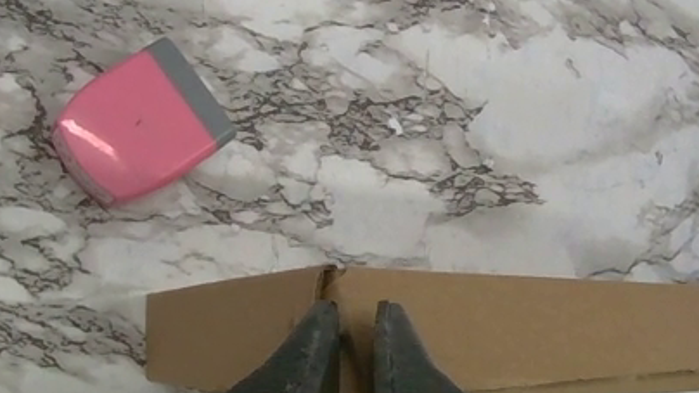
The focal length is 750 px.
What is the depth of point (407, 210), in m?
0.33
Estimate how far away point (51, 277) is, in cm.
24.8
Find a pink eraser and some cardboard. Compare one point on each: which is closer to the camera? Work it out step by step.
Pink eraser: at (144, 123), depth ≈ 25.3 cm
Cardboard: at (530, 340), depth ≈ 18.5 cm
Compare the depths: 18.5 < 25.3
Closer: cardboard
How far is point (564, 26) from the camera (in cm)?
41.2
